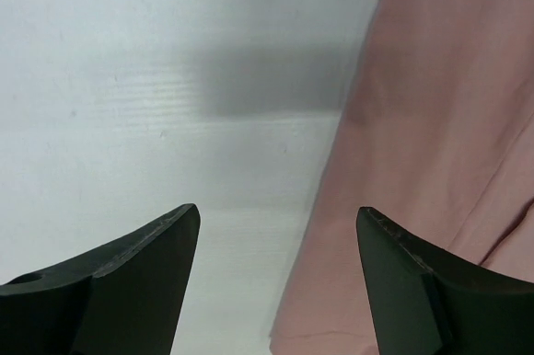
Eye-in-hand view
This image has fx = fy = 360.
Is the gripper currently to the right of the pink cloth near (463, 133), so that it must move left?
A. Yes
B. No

B

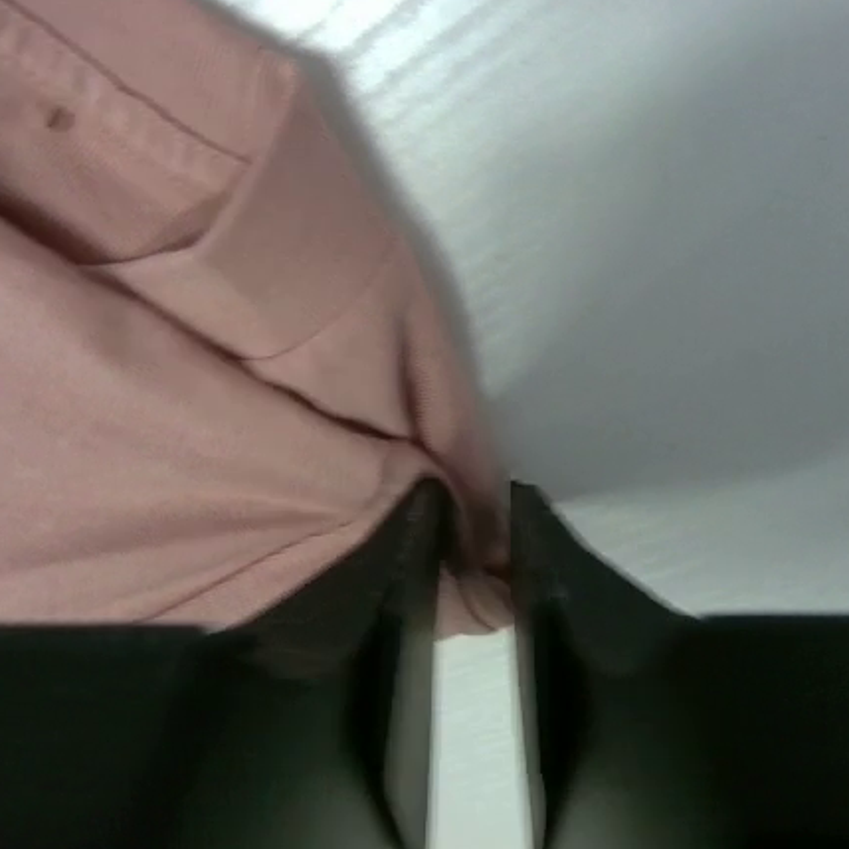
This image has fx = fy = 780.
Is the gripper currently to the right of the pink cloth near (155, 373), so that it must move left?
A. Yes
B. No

A

